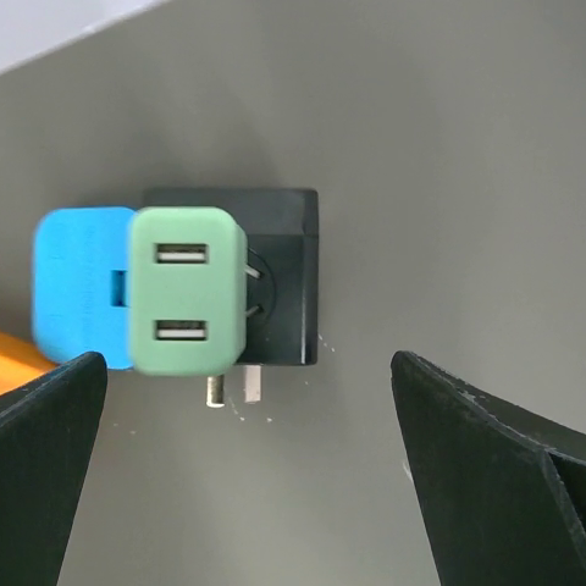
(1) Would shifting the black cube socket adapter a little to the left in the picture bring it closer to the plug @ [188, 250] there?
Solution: yes
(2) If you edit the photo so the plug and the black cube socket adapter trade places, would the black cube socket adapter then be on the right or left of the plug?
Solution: left
